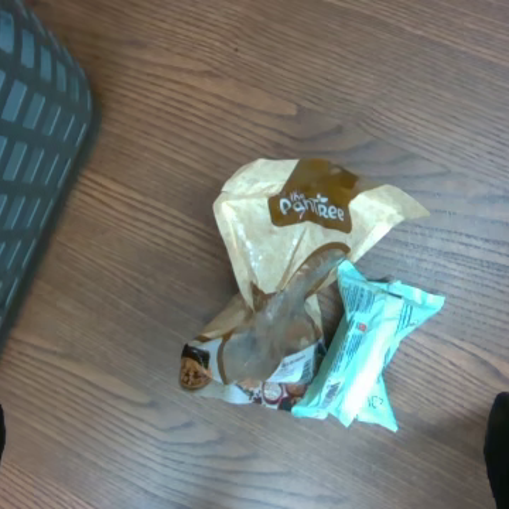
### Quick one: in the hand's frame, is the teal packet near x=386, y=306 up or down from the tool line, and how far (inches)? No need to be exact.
4 down

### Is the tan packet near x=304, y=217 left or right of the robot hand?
right

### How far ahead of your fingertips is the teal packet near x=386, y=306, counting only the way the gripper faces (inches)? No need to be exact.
8

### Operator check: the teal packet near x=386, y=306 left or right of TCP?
right

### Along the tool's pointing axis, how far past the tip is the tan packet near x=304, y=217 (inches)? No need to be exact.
9

